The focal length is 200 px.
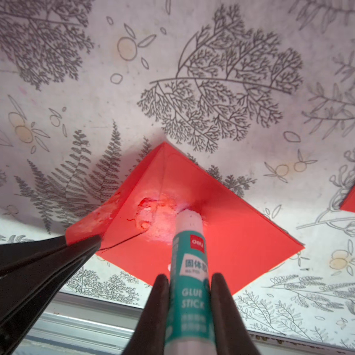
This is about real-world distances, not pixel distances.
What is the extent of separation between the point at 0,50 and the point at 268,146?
0.13m

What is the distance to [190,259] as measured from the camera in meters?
0.08

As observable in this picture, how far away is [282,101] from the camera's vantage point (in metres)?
0.08

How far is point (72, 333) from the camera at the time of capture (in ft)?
0.68

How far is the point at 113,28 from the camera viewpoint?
80 millimetres

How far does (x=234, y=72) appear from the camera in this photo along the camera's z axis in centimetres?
8.1

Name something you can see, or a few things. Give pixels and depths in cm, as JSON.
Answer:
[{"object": "glue stick", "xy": [190, 264], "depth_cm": 7.9}, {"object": "red envelope", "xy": [231, 243], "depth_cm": 12.7}]

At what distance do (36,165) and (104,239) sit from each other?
2.30 inches

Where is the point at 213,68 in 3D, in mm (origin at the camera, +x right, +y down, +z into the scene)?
(15, -42, 81)

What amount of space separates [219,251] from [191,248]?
5.3 centimetres

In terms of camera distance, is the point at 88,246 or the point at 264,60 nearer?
the point at 264,60

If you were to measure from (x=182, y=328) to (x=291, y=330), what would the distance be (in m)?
0.17

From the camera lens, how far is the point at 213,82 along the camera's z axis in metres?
0.08

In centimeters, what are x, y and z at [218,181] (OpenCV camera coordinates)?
(2.2, 0.2, 10.5)

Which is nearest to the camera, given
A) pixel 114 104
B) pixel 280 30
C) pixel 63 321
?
pixel 280 30

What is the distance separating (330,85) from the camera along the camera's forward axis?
7.8cm

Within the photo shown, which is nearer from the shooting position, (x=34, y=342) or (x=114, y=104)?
(x=114, y=104)

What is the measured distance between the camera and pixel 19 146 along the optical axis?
11.3 cm
